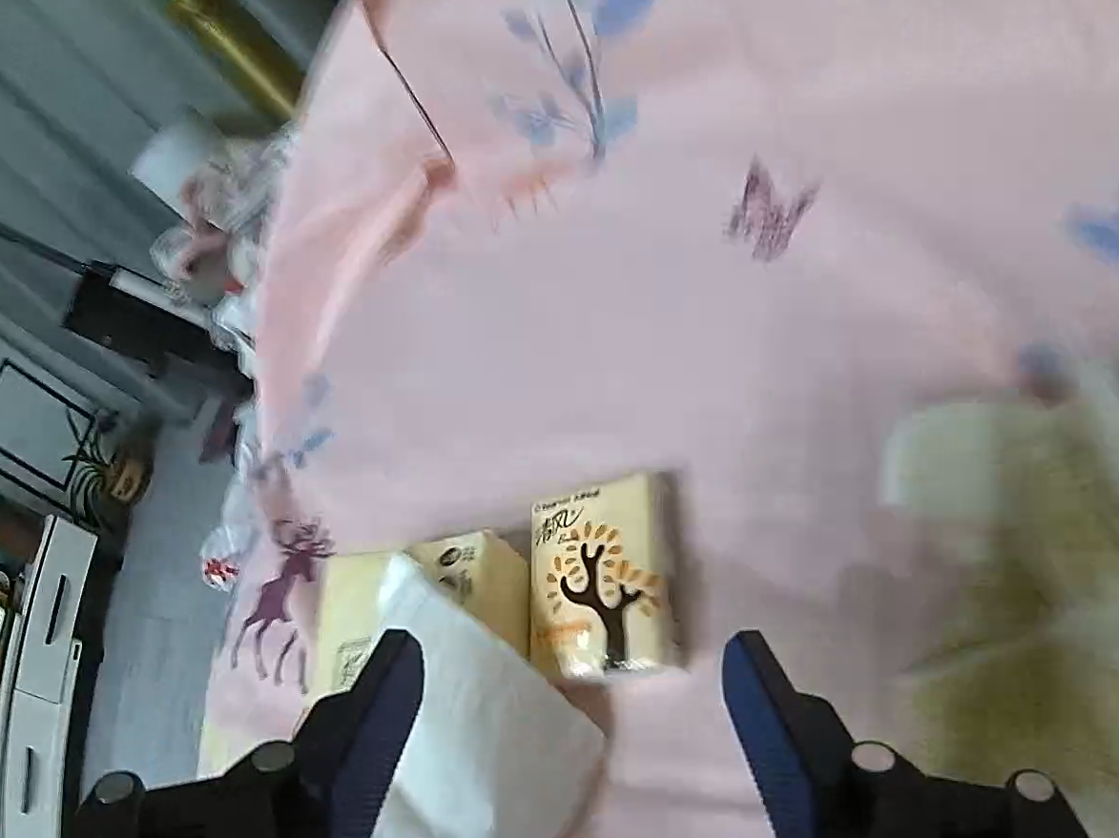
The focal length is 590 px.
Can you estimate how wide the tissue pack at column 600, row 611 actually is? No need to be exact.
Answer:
Somewhere near 5 centimetres.
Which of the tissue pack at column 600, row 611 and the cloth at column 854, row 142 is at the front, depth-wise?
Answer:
The closer one is the tissue pack.
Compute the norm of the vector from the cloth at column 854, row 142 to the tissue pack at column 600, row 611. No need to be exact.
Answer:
29 centimetres
